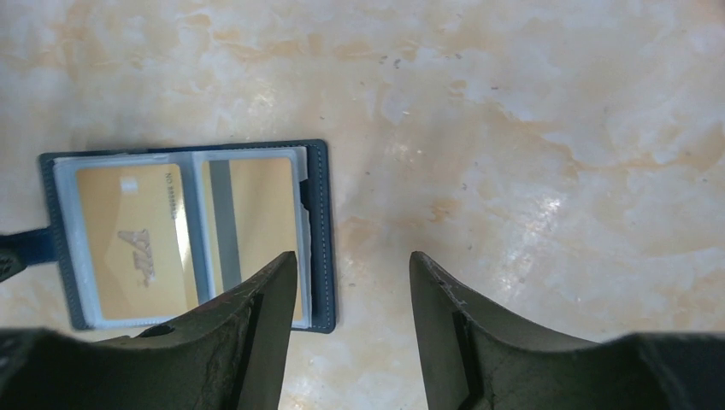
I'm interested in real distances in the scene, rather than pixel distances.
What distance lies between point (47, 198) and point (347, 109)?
181 mm

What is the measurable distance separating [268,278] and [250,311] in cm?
2.1

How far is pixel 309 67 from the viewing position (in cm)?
18.4

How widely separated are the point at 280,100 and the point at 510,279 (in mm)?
147

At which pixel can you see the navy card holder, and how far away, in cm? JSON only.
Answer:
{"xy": [319, 221], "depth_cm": 19.3}

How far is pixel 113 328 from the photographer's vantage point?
0.228 meters

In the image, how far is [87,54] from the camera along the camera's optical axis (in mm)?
208

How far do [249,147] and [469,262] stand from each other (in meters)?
0.129

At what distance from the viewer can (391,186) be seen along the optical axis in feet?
0.610

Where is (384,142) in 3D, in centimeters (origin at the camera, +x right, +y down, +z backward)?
(1.1, -3.2, -18.3)

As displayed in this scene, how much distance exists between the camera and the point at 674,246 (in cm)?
16.4

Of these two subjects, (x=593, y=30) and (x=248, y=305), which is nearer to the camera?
(x=248, y=305)

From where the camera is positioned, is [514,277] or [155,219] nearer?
[514,277]

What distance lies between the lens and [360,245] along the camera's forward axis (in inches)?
7.67

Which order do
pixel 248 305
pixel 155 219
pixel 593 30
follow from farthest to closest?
pixel 155 219 > pixel 593 30 > pixel 248 305

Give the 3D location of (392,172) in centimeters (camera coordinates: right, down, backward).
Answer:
(1.5, -1.8, -18.5)

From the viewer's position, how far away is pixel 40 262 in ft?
0.710

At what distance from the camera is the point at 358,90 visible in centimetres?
18.1
